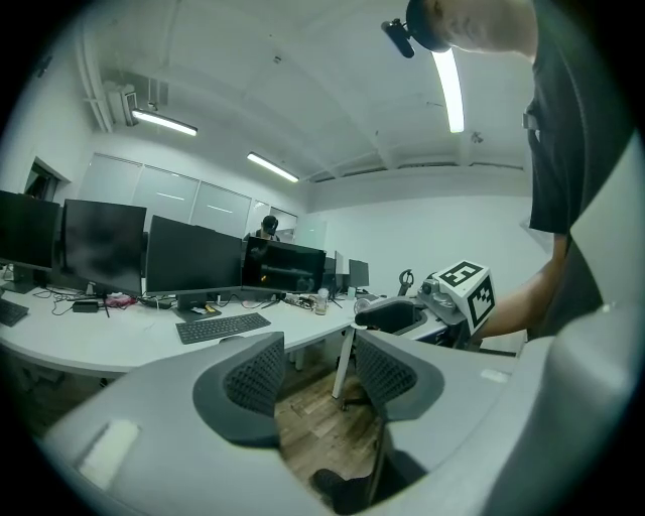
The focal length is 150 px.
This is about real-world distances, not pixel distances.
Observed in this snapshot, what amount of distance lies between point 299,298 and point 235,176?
3270mm

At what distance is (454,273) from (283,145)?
4.017 meters

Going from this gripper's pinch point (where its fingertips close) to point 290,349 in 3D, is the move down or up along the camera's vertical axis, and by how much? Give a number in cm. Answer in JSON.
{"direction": "down", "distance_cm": 34.4}

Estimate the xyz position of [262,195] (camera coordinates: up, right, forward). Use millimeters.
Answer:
(1545, -1505, 3494)

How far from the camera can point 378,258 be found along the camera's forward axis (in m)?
3.041

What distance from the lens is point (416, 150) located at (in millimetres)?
2513

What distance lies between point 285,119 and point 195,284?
3252mm

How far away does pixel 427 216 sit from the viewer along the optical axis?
258.7 centimetres

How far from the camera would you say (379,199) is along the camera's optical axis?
3.252m

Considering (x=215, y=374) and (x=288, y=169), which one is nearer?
(x=215, y=374)

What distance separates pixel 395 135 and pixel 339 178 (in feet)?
6.689

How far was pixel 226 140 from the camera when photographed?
2.605m

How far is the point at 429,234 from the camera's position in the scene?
252.3cm

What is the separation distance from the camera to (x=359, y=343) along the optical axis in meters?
0.094

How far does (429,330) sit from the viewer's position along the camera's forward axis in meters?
0.147

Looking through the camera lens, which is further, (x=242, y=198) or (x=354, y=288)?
(x=242, y=198)

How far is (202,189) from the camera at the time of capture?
8.062 ft

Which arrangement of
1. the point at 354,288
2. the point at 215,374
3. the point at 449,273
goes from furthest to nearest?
the point at 354,288
the point at 449,273
the point at 215,374

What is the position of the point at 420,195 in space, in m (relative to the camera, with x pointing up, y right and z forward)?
(1.289, 2.035, 2.718)

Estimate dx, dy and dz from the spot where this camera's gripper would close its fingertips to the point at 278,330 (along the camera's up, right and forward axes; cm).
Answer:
(-30.3, -22.2, 57.0)

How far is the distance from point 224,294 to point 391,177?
150.87 inches

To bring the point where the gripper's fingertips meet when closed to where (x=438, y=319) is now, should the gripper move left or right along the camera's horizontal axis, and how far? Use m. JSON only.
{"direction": "right", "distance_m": 0.141}

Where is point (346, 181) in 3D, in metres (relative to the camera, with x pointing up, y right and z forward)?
(2.061, 0.639, 3.900)

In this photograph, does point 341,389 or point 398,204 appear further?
point 398,204

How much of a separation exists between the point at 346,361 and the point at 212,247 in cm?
119.3

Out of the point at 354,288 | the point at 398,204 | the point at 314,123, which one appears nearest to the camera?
the point at 354,288

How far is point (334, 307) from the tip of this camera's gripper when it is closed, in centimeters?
118.3
